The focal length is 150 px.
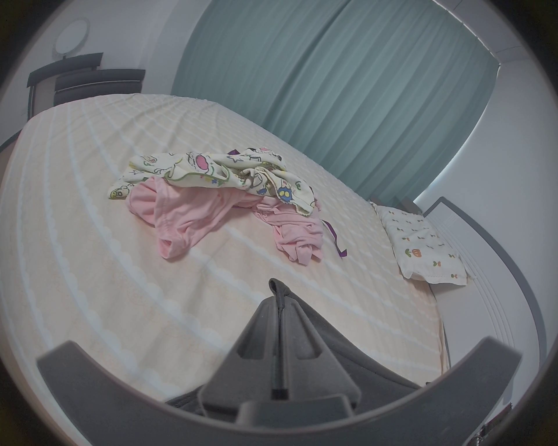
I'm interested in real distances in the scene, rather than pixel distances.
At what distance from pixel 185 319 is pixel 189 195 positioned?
163 millimetres

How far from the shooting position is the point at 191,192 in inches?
7.78

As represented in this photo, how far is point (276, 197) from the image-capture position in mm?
303

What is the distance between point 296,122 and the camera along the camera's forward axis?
1.22 metres

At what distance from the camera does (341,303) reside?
26.2 cm

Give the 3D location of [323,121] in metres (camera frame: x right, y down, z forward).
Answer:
(0.394, -0.899, 1.148)

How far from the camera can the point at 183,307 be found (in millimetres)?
144

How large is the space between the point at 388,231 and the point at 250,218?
77.6 cm

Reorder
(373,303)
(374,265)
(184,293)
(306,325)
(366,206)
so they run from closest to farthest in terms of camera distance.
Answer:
(306,325), (184,293), (373,303), (374,265), (366,206)

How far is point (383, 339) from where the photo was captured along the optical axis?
23.8cm

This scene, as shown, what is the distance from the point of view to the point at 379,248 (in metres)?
0.53

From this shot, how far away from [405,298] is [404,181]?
125.1 cm

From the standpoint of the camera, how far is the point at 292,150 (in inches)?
36.31

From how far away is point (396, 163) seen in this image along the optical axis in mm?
1093

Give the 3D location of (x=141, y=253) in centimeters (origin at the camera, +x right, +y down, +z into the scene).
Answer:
(-17.8, 4.0, 15.4)

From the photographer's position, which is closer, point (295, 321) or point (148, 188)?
point (295, 321)

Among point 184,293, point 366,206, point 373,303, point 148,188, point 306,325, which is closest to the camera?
point 306,325

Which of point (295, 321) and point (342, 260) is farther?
point (342, 260)

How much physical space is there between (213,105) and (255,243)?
1.27 m

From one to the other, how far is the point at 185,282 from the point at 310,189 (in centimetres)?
30.2

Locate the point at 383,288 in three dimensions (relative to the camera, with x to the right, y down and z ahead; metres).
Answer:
(0.309, 0.193, 0.365)

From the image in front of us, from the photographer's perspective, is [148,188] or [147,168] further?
[147,168]

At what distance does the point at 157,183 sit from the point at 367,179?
153.9cm
